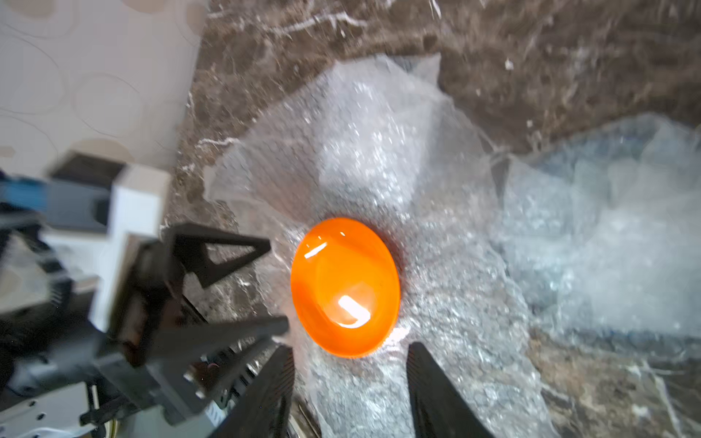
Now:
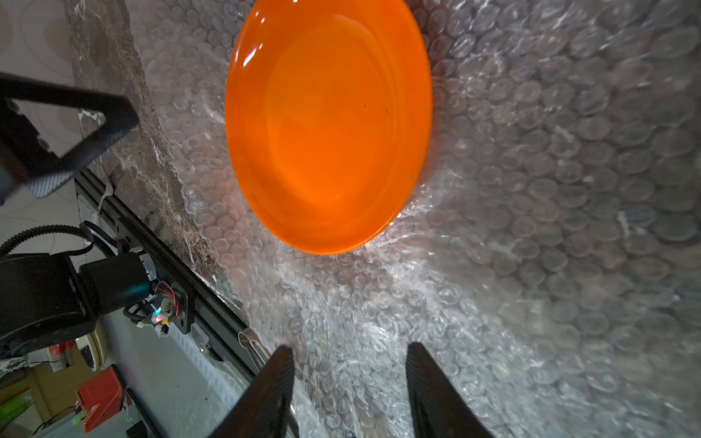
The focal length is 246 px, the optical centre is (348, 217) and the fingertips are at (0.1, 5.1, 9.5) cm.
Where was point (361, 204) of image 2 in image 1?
[367, 330]
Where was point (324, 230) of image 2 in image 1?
[344, 341]
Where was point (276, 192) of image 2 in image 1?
[317, 314]
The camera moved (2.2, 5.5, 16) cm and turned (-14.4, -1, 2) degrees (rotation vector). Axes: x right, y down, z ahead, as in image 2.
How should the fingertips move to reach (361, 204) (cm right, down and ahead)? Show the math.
Match in image 1: (367, 330)
Lens distortion: small, but non-square pixels can throw off triangulation
Estimated depth ≈ 14.8 cm
Right of the camera = (x - centre x) × depth / focal length = (361 - 348) × 14.8 / 246 = 0.8 cm
Down from the camera = (y - centre y) × depth / focal length = (204 - 217) × 14.8 / 246 = -0.8 cm
Offset = (right, down, depth) - fingertips = (0.8, -0.8, 14.8) - (0.1, 5.1, 9.5) = (0.7, -5.9, 5.3) cm
Between the fingers? no
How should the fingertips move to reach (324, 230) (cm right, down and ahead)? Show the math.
Match in image 1: (344, 341)
Lens distortion: small, but non-square pixels can throw off triangulation
Estimated depth ≈ 16.4 cm
Right of the camera = (x - centre x) × depth / focal length = (324 - 348) × 16.4 / 246 = -1.6 cm
Down from the camera = (y - centre y) × depth / focal length = (230 - 217) × 16.4 / 246 = 0.9 cm
Offset = (right, down, depth) - fingertips = (-1.6, 0.9, 16.4) - (0.1, 5.1, 9.5) = (-1.7, -4.2, 6.9) cm
Between the fingers? no
